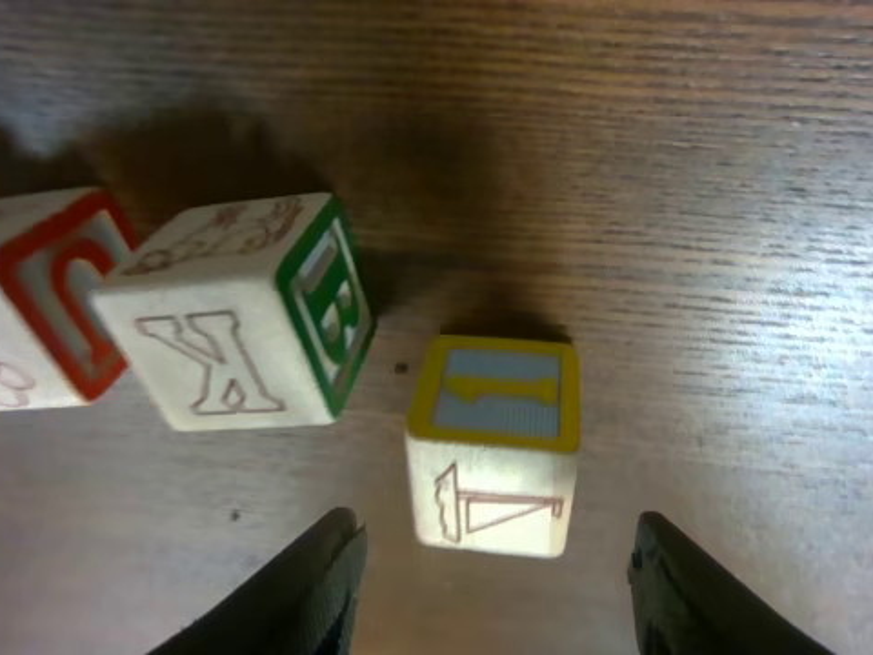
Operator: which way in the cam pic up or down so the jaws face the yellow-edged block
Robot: up
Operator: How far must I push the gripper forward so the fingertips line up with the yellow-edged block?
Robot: 0.5 inches
